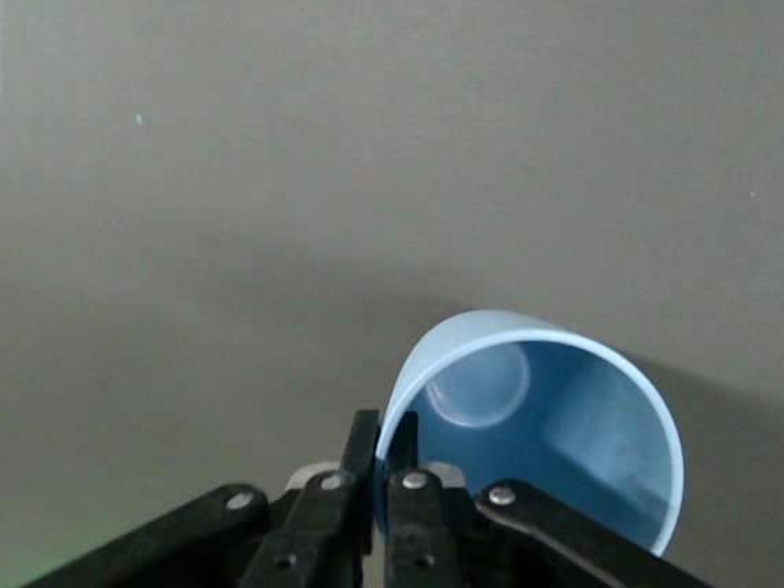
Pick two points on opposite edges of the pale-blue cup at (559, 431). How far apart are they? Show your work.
Actual span ≈ 7.8 cm
Endpoints: (383, 418), (680, 441)
Span in the image = √((680 − 383)² + (441 − 418)²) = 298 px
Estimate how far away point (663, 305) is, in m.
0.231
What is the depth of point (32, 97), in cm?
36.7
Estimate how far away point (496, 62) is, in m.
0.248
